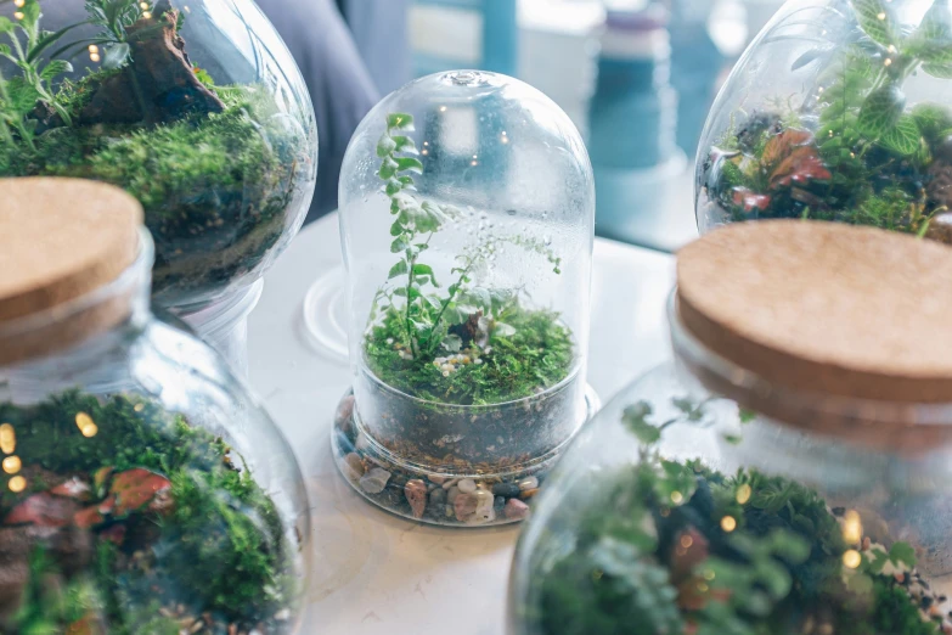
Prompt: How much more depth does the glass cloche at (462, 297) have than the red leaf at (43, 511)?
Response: Around 11.6 cm.

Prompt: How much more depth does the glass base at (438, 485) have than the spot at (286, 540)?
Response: Around 6.5 cm.

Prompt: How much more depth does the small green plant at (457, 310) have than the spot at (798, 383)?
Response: Around 15.3 cm.

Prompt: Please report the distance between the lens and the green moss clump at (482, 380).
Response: Around 49.2 cm.

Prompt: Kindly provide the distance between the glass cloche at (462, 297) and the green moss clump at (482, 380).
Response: Around 3.6 cm.

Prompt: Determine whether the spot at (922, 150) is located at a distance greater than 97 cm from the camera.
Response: No.

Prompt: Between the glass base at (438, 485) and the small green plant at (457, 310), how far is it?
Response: Around 7.0 cm.

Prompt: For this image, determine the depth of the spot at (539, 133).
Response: Around 51.0 cm.

